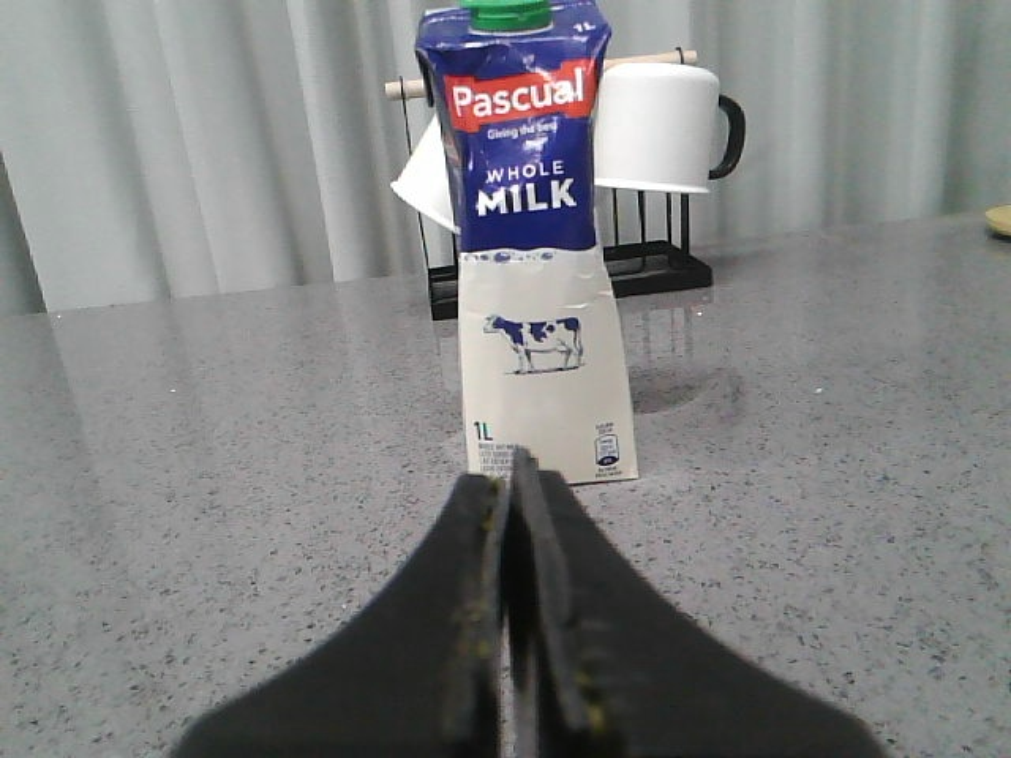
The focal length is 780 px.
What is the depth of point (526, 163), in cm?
28.6
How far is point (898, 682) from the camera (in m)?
0.22
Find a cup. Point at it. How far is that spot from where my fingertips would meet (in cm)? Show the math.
Where the fingertips would meet: pixel (504, 568), depth: about 11.6 cm
Cup: pixel (654, 106), depth: about 54.9 cm
Forward = object depth - fingertip depth = 54.9 - 11.6 = 43.3 cm
Right of the fingertips: about 10.4 cm
Down from the fingertips: about -20.2 cm
Distance = sqrt(forward^2 + right^2 + down^2) = sqrt(43.3^2 + 10.4^2 + (-20.2)^2) = 48.9 cm
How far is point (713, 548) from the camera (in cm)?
29.0
